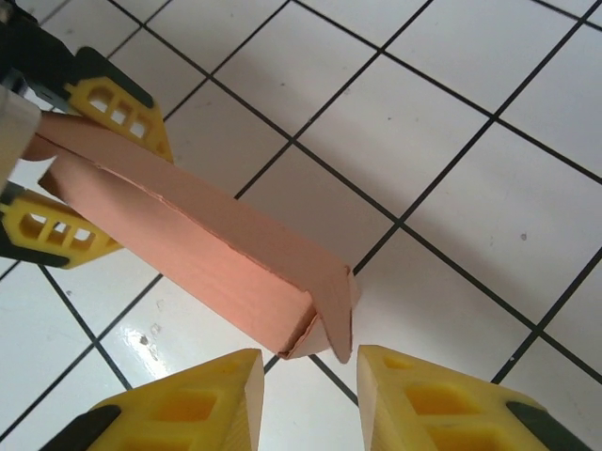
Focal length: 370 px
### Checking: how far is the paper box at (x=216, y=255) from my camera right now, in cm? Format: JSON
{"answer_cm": 13.8}

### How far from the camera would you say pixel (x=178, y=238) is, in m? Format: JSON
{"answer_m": 0.146}

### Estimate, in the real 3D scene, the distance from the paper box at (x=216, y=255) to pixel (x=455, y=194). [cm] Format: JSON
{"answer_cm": 17.2}

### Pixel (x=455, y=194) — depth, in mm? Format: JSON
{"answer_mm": 242}

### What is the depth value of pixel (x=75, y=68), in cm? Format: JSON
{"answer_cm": 16.1}

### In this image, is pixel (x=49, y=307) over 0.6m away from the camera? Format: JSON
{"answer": false}

